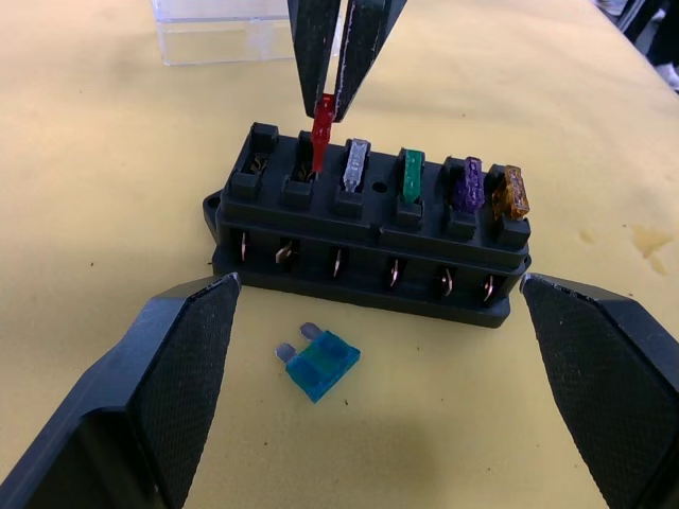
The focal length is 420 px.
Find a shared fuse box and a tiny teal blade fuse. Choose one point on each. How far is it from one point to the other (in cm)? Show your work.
Shared fuse box: at (404, 232), depth ≈ 12.0 cm
Tiny teal blade fuse: at (316, 366), depth ≈ 11.8 cm
Difference in the image plane ≈ 4.6 cm
Depth difference = 12.0 − 11.8 = 0.2 cm
Straight-line distance = √(difference in the image plane² + depth difference²) = √(4.6² + 0.2²) = 4.6 cm
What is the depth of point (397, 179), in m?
0.133
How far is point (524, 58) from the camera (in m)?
0.264
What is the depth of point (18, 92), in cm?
18.8
